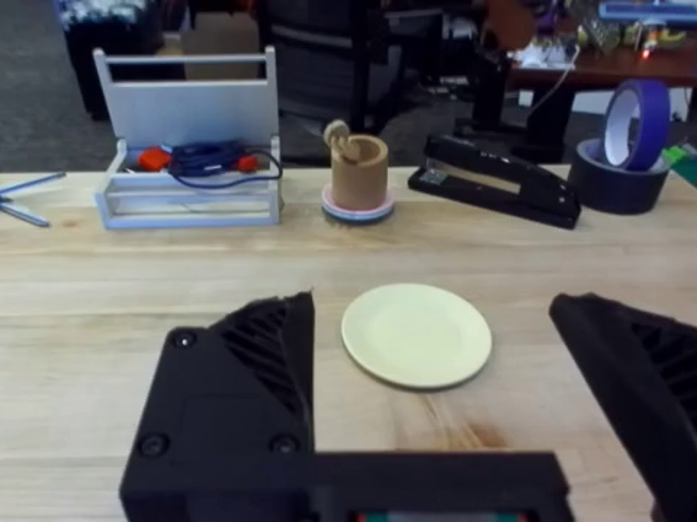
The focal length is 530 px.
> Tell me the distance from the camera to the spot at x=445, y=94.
3.24 metres
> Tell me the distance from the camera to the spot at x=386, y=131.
2.79 metres
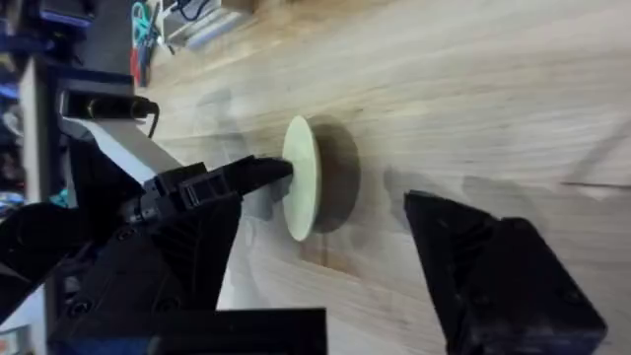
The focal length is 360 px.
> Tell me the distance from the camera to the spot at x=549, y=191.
0.21 metres
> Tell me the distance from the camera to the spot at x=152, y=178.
0.34 metres
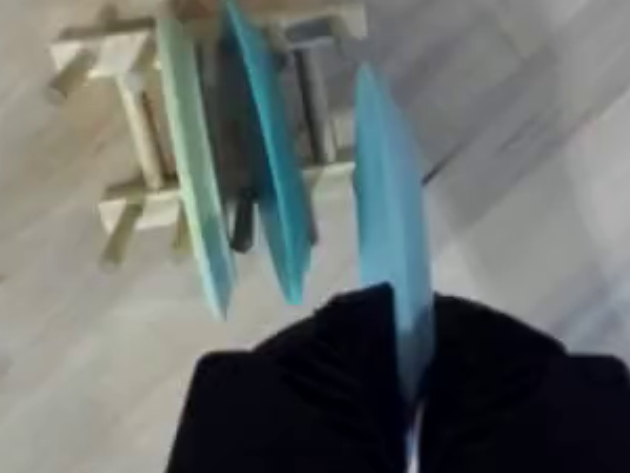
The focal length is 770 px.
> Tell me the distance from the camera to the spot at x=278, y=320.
0.39 metres
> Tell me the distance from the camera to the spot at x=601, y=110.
0.35 metres
